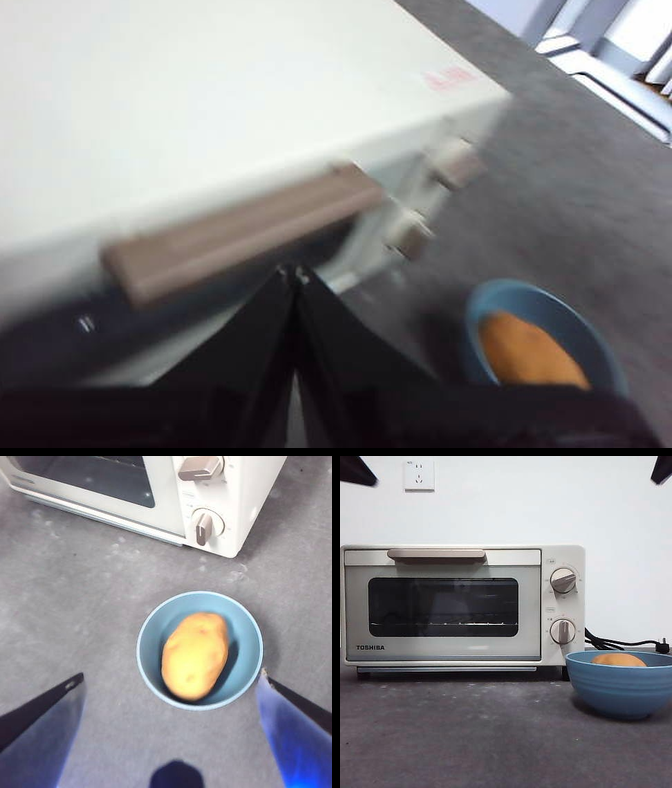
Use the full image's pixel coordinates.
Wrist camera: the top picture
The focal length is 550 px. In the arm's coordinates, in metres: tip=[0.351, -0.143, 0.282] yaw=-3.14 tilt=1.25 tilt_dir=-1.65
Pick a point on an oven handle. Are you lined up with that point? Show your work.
Oven handle: at (242, 232)
Spot straight below the gripper: (243, 433)
Error right in the picture ≈ -0.005 m
Error up in the picture ≈ 0.090 m
Picture right, in the arm's axes = (cos(yaw), sin(yaw)) = (cos(-3.14), sin(-3.14)) = (-1.000, -0.002)
Picture up, in the arm's axes = (-sin(yaw), cos(yaw)) = (0.002, -1.000)
Move = error right × picture right + error up × picture up = -0.005 × (-1.000, -0.002) + 0.090 × (0.002, -1.000) = (0.005, -0.090) m
Goal = tip + move = (0.351, -0.143) + (0.005, -0.090) = (0.356, -0.233) m
Distance to move = √(0.005² + (-0.090)²) = 0.090 m
Lined up (within 0.02 m)? 0.090 ≥ 0.02, so no
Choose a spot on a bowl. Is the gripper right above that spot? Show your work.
Bowl: at (545, 343)
Spot straight below the gripper: (243, 433)
Error right in the picture ≈ 0.249 m
Error up in the picture ≈ 0.163 m
Picture right, in the arm's axes = (cos(yaw), sin(yaw)) = (cos(-3.14), sin(-3.14)) = (-1.000, -0.002)
Picture up, in the arm's axes = (-sin(yaw), cos(yaw)) = (0.002, -1.000)
Move = error right × picture right + error up × picture up = 0.249 × (-1.000, -0.002) + 0.163 × (0.002, -1.000) = (-0.249, -0.163) m
Goal = tip + move = (0.351, -0.143) + (-0.249, -0.163) = (0.102, -0.306) m
Distance to move = √((-0.249)² + (-0.163)²) = 0.298 m
Lined up (within 0.02 m)? 0.298 ≥ 0.02, so no
